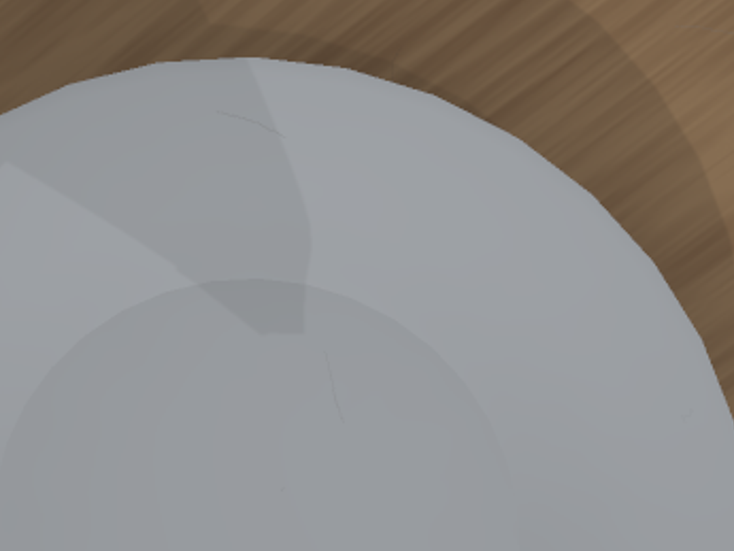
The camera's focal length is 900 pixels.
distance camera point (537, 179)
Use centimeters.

About 17.9 cm.

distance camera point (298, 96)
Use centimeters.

About 17.9 cm.

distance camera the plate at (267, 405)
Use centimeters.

About 20.1 cm.

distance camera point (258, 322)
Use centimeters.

About 20.0 cm.

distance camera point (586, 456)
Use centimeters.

About 19.5 cm.

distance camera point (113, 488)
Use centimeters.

About 20.3 cm.

